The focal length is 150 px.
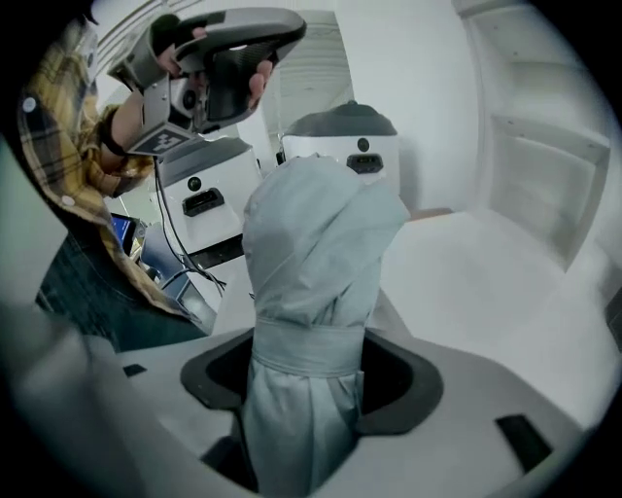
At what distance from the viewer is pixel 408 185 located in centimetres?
71.5

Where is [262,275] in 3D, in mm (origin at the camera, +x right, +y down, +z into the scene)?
(-30, 15, 86)

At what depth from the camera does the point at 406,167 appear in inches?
26.87

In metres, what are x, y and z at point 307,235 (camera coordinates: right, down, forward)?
(-0.002, -0.009, 0.079)

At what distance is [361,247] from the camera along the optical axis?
0.078 metres

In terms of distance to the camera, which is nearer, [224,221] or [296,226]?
[296,226]

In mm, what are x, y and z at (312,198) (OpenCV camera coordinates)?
(0, -31, 81)

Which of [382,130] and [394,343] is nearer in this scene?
[394,343]

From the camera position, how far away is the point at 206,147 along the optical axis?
39.0cm

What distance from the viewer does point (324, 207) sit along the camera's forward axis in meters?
0.080

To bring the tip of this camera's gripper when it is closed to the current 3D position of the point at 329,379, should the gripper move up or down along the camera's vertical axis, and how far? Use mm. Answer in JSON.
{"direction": "down", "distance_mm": 19}

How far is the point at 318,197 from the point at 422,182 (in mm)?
842

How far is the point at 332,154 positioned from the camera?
467mm

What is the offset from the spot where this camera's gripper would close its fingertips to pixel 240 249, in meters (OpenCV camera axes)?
(-0.301, -0.064, 0.488)

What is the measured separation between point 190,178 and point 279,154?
53.4 cm

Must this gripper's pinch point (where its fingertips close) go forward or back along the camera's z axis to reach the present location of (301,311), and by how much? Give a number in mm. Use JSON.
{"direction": "back", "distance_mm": 36}

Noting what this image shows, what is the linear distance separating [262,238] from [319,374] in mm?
86

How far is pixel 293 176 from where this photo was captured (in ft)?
0.283

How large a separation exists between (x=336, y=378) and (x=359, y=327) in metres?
0.033

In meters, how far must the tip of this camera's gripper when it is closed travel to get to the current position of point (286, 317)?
0.039

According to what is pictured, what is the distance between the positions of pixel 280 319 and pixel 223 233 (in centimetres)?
58.8

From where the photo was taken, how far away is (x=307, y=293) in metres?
0.074

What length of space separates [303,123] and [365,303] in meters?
0.662

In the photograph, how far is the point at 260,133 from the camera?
0.902 metres

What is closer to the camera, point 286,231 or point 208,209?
point 286,231
